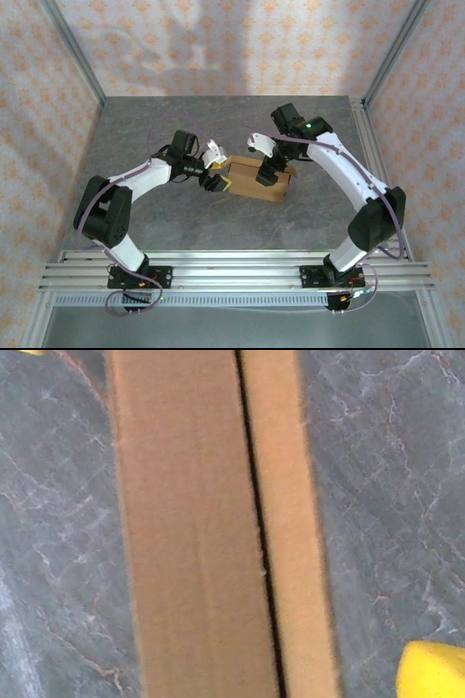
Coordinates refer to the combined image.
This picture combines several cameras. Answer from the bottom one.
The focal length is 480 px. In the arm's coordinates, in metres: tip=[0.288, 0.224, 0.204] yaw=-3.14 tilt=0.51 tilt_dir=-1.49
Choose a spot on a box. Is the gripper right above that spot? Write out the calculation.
Box: pixel (196, 541)
Spot straight below the gripper: (177, 616)
Gap right in the image ≈ 0.005 m
Gap up in the image ≈ 0.023 m
Image right, in the arm's axes = (cos(yaw), sin(yaw)) = (cos(-3.14), sin(-3.14)) = (-1.000, -0.002)
Image up, in the arm's axes = (-sin(yaw), cos(yaw)) = (0.002, -1.000)
Move = gap right × image right + gap up × image up = 0.005 × (-1.000, -0.002) + 0.023 × (0.002, -1.000) = (-0.005, -0.023) m
New position = tip + move = (0.288, 0.224) + (-0.005, -0.023) = (0.283, 0.201) m
Distance to move = √((-0.005)² + (-0.023)²) = 0.024 m
Lined up (within 0.02 m)? 0.024 ≥ 0.02, so no
